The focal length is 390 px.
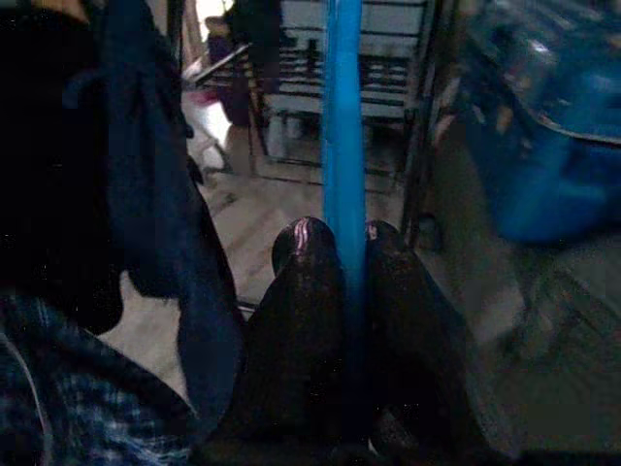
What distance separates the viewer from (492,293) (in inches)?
24.57

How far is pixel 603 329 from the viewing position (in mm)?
422

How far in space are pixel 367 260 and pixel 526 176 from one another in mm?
529

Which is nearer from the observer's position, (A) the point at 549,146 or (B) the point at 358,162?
(B) the point at 358,162

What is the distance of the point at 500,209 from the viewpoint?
23.16 inches

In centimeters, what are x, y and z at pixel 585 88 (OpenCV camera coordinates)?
(30.6, -15.7, 43.9)

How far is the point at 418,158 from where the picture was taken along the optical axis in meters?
0.788

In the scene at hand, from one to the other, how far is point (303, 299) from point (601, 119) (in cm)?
51.9

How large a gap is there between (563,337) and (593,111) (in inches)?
10.85

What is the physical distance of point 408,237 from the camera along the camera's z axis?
841 mm

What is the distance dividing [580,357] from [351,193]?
0.514 m

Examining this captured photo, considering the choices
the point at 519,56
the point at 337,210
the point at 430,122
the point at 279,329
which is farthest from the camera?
the point at 430,122

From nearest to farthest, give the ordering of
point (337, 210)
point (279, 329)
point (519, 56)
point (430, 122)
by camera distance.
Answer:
1. point (279, 329)
2. point (337, 210)
3. point (519, 56)
4. point (430, 122)

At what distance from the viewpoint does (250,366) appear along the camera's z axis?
0.057 meters

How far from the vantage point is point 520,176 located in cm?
53.6

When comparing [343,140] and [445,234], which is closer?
[343,140]

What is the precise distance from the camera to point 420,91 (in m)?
0.787

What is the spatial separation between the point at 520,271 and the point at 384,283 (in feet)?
1.886

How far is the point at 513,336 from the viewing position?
577 millimetres

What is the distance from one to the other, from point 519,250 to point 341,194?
1.914 ft

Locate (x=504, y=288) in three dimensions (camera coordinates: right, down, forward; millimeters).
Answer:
(288, 91, 589)

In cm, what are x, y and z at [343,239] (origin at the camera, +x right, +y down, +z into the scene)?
(0.6, 0.2, 7.8)

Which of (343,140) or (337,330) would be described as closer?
(337,330)
